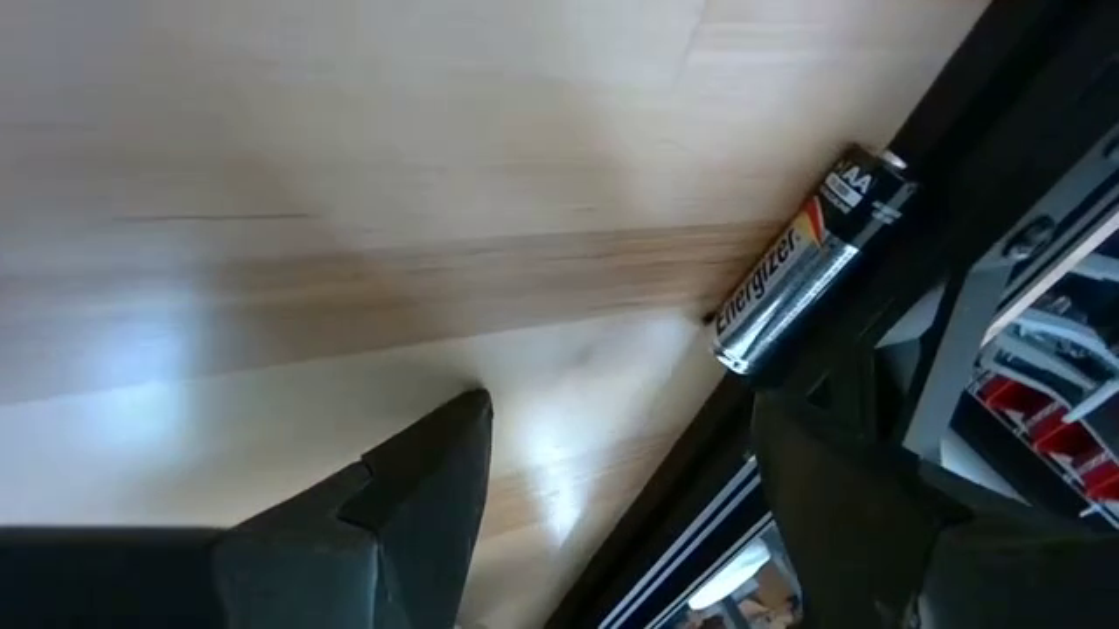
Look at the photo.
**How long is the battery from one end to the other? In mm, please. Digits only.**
51

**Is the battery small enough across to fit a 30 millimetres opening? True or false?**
True.

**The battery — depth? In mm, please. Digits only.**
102

